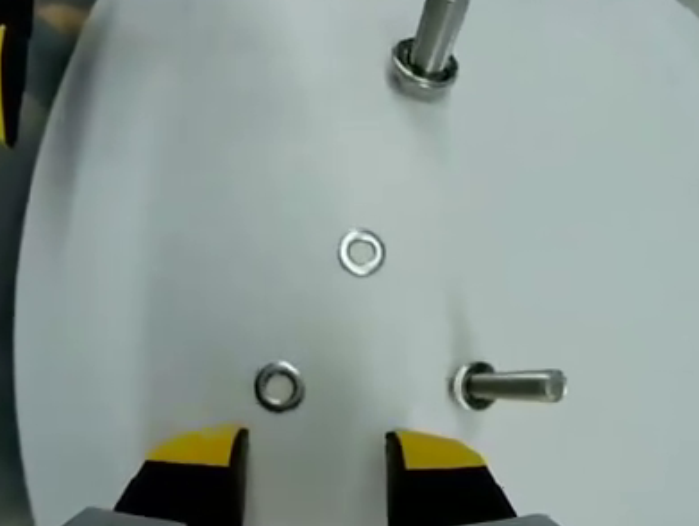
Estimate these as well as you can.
How far is pixel (408, 34) from where the picture was taken?
(a) 202 millimetres
(b) 430 millimetres
(c) 914 millimetres
(d) 1944 millimetres
Answer: (a)
How far is pixel (181, 326) from where the picture was taken?
(a) 290 millimetres
(b) 139 millimetres
Answer: (b)
How far is pixel (547, 482) from where the picture was taken?
(a) 134 millimetres
(b) 50 millimetres
(c) 82 millimetres
Answer: (a)
